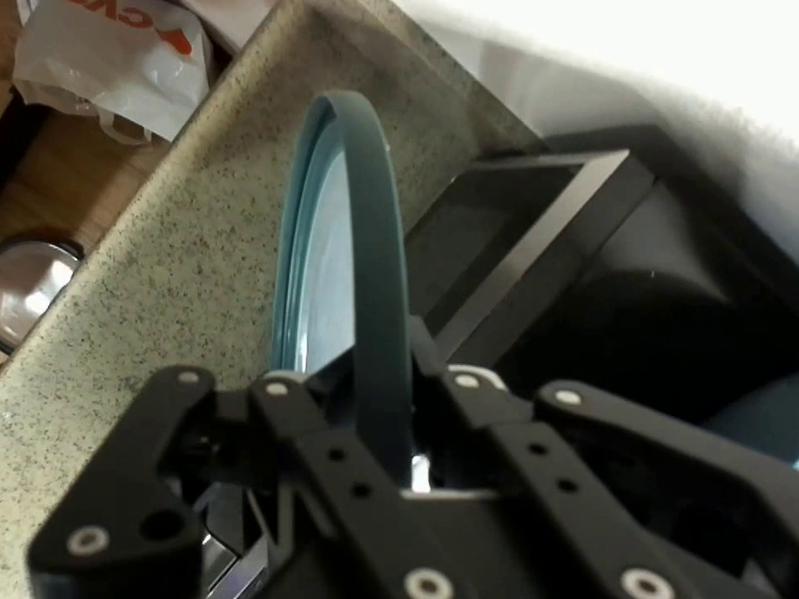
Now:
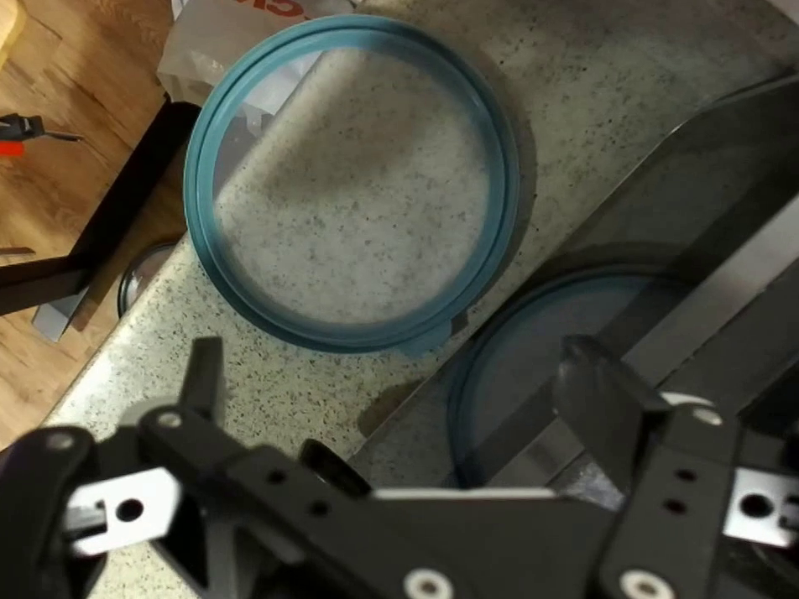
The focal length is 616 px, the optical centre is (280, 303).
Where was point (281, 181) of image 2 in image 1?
[171, 211]
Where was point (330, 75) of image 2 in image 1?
[207, 126]
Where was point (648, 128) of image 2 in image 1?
[439, 172]
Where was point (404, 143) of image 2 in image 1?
[268, 181]
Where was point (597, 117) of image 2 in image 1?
[405, 163]
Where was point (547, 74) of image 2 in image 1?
hidden
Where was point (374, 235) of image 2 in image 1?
[248, 252]
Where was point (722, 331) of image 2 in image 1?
[472, 335]
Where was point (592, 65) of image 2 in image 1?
[400, 125]
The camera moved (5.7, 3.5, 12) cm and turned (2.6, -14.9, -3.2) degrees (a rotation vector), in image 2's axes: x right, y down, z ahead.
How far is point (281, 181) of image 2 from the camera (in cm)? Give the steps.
Match in image 1: (171, 211)
Lens distortion: small
With the camera's turn undone = (171, 211) rotated by (-2.6, 14.9, 3.2) degrees = (337, 239)
Shift in y = 239 - 181 = 58 px
Pixels from centre = 239 - 303 = -64 px
Depth = (focal length * move down - pixels from centre * move ahead) / shift = (616 * 3.5 - (-64) * 12) / 58 = (2156 - (-768)) / 58 = 2924 / 58 = 50.4 cm
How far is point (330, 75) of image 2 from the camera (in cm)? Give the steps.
Match in image 1: (207, 126)
Lens distortion: small
With the camera's turn undone = (207, 126) rotated by (-2.6, 14.9, 3.2) degrees = (377, 156)
Shift in y = 156 - 75 = 81 px
Pixels from centre = 156 - 303 = -147 px
Depth = (focal length * move down - pixels from centre * move ahead) / shift = (616 * 3.5 - (-147) * 12) / 81 = (2156 - (-1764)) / 81 = 3920 / 81 = 48.4 cm
